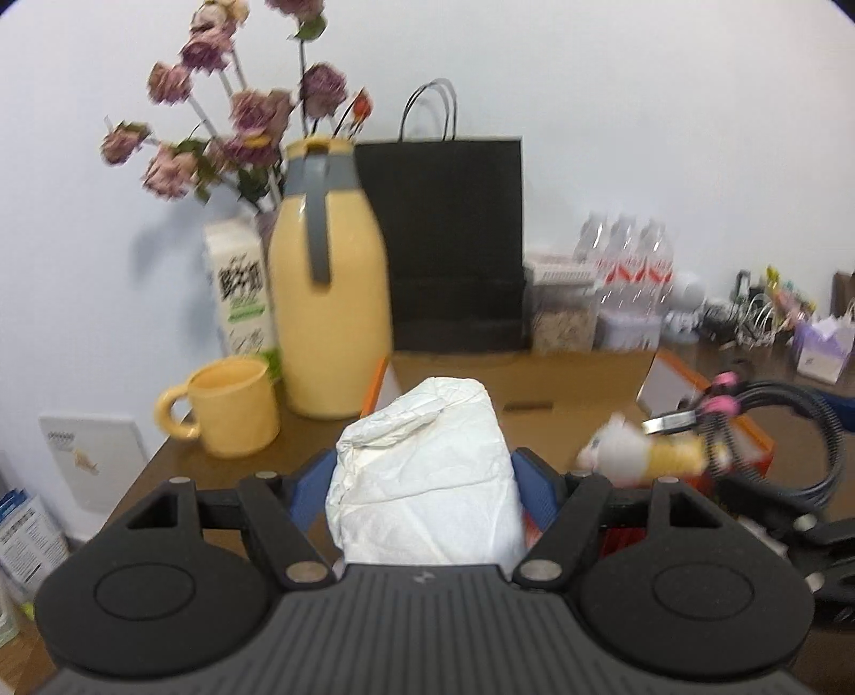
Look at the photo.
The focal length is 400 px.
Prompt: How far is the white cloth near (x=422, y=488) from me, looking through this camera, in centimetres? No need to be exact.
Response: Around 12 cm.

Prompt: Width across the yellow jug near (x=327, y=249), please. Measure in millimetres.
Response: Just about 131 mm.

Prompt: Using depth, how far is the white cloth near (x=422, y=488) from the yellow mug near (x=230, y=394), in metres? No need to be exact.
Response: About 0.30 m.

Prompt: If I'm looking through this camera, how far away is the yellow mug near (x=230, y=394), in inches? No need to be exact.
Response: The depth is 14 in.

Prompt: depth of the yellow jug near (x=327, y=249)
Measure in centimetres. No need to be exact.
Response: It's roughly 36 cm from the lens.

